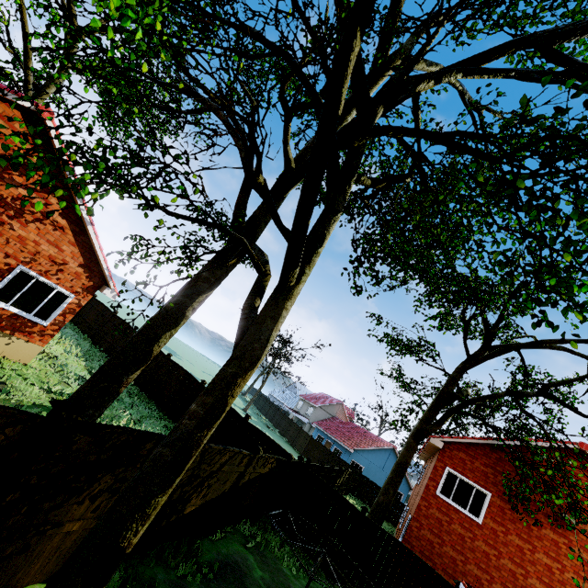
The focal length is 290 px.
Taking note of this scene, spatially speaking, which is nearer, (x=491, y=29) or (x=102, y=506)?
(x=102, y=506)

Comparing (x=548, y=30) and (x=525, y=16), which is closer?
(x=548, y=30)

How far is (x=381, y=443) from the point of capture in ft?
122

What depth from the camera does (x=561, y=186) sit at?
3018mm

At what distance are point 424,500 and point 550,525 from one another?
4968mm

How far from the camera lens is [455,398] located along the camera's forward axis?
13.9 meters

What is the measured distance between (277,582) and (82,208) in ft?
42.8

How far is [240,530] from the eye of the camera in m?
9.47

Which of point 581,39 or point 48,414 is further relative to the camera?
point 581,39

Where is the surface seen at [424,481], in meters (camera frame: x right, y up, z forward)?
(7.47, -10.79, 16.89)

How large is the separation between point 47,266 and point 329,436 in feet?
127

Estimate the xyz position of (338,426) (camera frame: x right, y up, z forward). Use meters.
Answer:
(6.52, -19.42, 43.00)

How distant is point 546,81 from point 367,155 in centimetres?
1391

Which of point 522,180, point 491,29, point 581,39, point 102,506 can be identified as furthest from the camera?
point 491,29

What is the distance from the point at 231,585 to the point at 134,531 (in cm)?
581

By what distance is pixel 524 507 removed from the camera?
43.8 feet

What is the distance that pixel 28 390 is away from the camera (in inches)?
359

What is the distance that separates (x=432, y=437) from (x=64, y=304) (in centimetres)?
1794

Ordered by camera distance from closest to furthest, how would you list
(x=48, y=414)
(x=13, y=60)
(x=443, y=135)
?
(x=443, y=135) → (x=48, y=414) → (x=13, y=60)

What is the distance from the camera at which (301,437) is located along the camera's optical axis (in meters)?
36.1

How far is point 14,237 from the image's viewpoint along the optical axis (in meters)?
9.17

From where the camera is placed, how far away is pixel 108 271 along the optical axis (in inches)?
452

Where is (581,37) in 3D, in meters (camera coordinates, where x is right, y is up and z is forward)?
(5.32, 4.76, 5.45)
